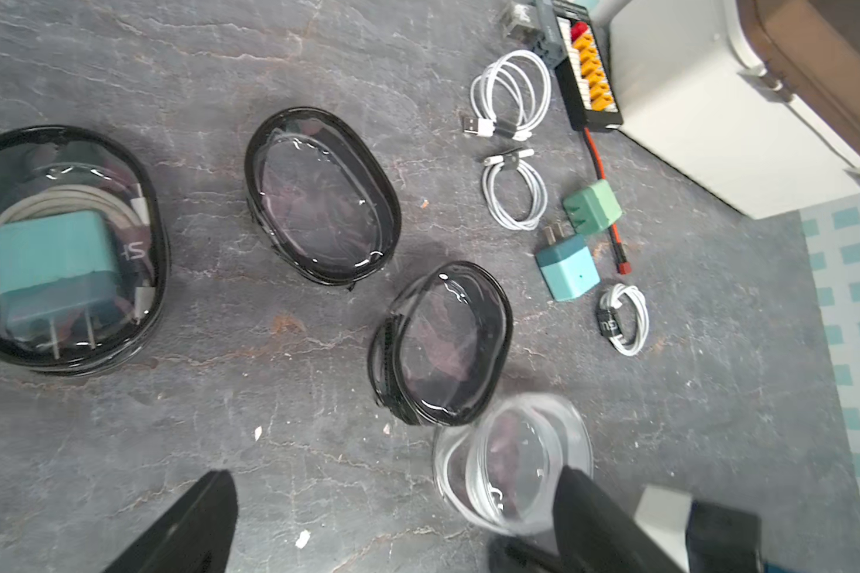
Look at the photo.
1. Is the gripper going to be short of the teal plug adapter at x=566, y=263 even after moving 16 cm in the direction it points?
Yes.
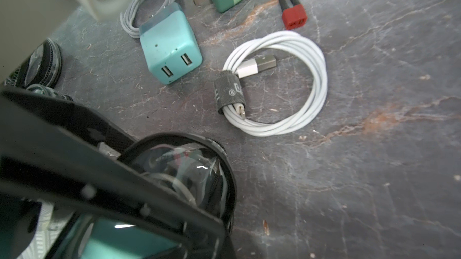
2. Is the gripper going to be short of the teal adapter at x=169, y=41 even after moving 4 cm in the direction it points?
Yes.
